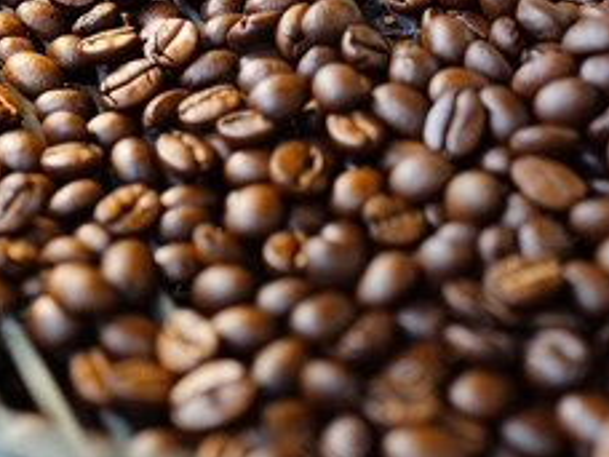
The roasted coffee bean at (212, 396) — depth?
About 26.9 centimeters.
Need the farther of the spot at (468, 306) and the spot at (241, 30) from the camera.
The spot at (241, 30).
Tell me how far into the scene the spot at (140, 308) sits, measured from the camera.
About 28.8 centimeters.
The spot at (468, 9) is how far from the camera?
About 32.6 centimeters.
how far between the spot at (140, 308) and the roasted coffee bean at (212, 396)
About 2.4 centimeters.
